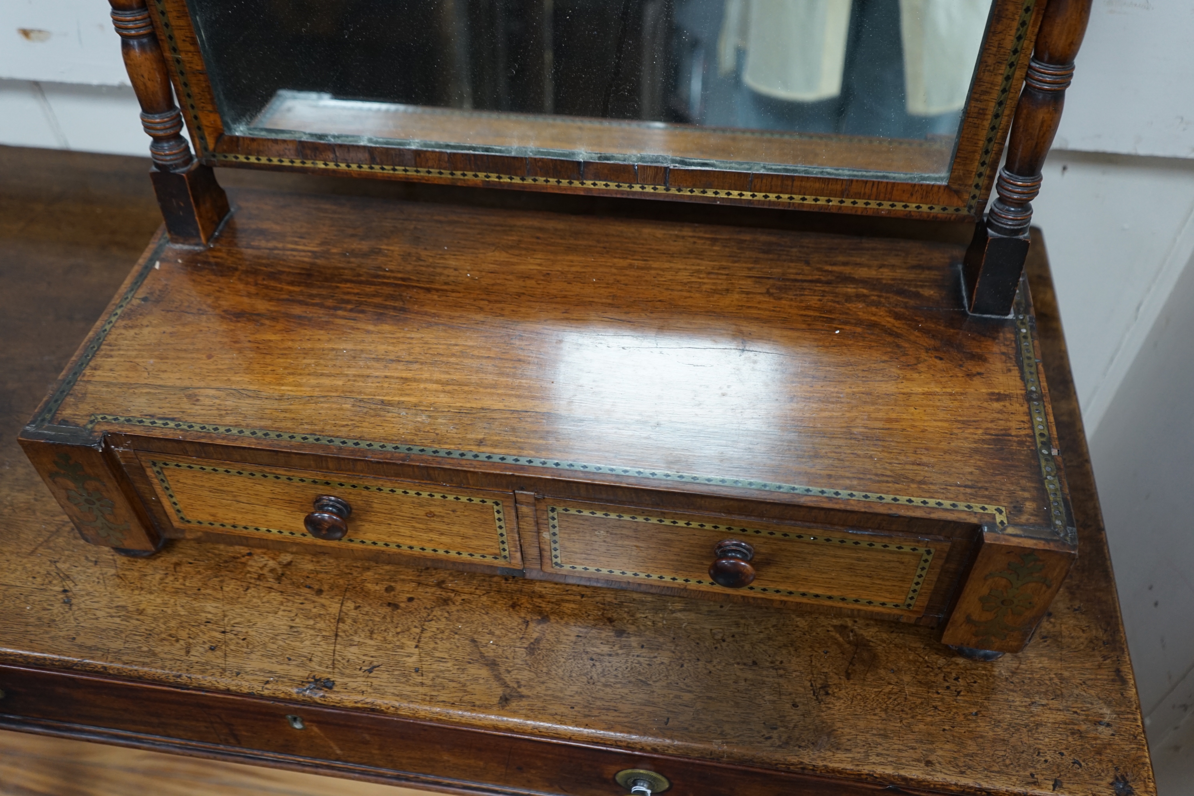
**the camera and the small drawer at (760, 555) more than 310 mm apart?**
yes

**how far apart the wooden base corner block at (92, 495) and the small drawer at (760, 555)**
358 mm

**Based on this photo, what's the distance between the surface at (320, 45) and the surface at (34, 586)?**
338 mm

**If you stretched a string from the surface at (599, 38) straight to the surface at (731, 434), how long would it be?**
221 mm

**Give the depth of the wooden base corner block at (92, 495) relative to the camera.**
786 mm

